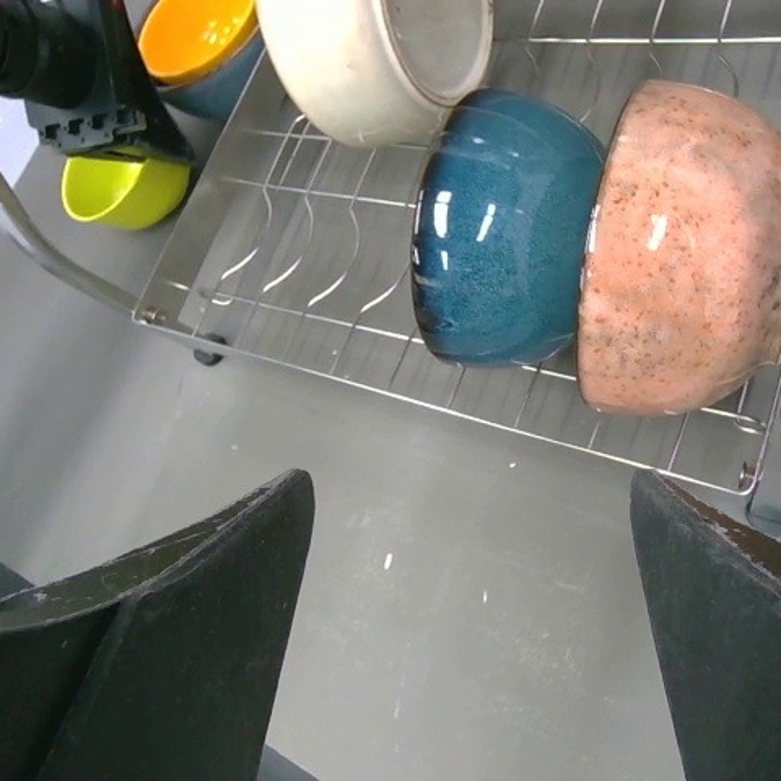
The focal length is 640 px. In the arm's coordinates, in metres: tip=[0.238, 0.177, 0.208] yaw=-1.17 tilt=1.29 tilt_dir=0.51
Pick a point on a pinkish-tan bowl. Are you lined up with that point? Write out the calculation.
Pinkish-tan bowl: pixel (698, 239)
Where the gripper would land if lowered vertically: (606, 577)
Gap right in the picture ≈ 0.060 m
Gap up in the picture ≈ 0.079 m
Picture right, in the arm's axes = (cos(yaw), sin(yaw)) = (cos(-1.17), sin(-1.17)) = (0.390, -0.921)
Picture up, in the arm's axes = (-sin(yaw), cos(yaw)) = (0.921, 0.390)
Move = gap right · picture right + gap up · picture up = 0.060 · (0.390, -0.921) + 0.079 · (0.921, 0.390) = (0.096, -0.024) m
Goal = tip + move = (0.238, 0.177) + (0.096, -0.024) = (0.334, 0.153) m
Length of the move = √(0.096² + (-0.024)²) = 0.099 m
Lined up (within 0.02 m)? 0.099 ≥ 0.02, so no
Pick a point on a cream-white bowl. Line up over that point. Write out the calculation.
Cream-white bowl: pixel (376, 72)
Where the gripper would land if lowered vertically: (606, 577)
Gap right in the picture ≈ -0.074 m
Gap up in the picture ≈ 0.228 m
Picture right, in the arm's axes = (cos(yaw), sin(yaw)) = (cos(-1.17), sin(-1.17)) = (0.390, -0.921)
Picture up, in the arm's axes = (-sin(yaw), cos(yaw)) = (0.921, 0.390)
Move = gap right · picture right + gap up · picture up = -0.074 · (0.390, -0.921) + 0.228 · (0.921, 0.390) = (0.181, 0.157) m
Goal = tip + move = (0.238, 0.177) + (0.181, 0.157) = (0.419, 0.334) m
Length of the move = √(0.181² + 0.157²) = 0.240 m
Already lined up (within 0.02 m)? 0.240 ≥ 0.02, so no
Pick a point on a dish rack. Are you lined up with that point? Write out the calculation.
Dish rack: pixel (282, 267)
Where the gripper would land if lowered vertically: (606, 577)
Gap right in the picture ≈ -0.217 m
Gap up in the picture ≈ 0.224 m
Picture right, in the arm's axes = (cos(yaw), sin(yaw)) = (cos(-1.17), sin(-1.17)) = (0.390, -0.921)
Picture up, in the arm's axes = (-sin(yaw), cos(yaw)) = (0.921, 0.390)
Move = gap right · picture right + gap up · picture up = -0.217 · (0.390, -0.921) + 0.224 · (0.921, 0.390) = (0.122, 0.287) m
Goal = tip + move = (0.238, 0.177) + (0.122, 0.287) = (0.360, 0.464) m
Length of the move = √(0.122² + 0.287²) = 0.312 m
Lined up (within 0.02 m)? 0.312 ≥ 0.02, so no
